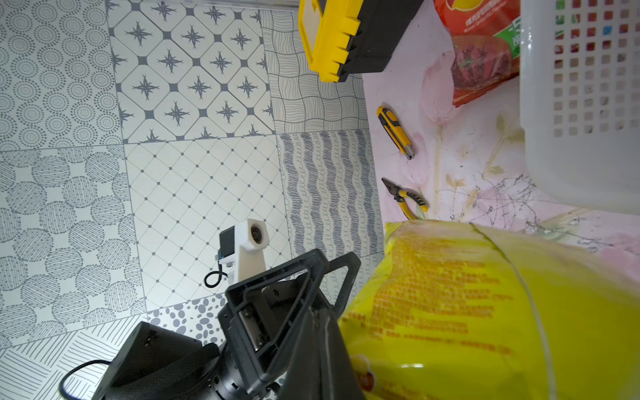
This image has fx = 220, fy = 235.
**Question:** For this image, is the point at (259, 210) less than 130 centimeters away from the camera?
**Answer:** yes

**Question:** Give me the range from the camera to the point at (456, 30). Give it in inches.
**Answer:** 11.0 inches

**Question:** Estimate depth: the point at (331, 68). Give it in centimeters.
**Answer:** 45.2 centimeters

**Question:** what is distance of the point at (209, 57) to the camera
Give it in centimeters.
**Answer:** 55.6 centimeters

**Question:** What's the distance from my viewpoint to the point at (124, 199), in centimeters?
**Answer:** 49.5 centimeters

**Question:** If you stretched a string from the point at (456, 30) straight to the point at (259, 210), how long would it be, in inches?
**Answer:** 19.6 inches

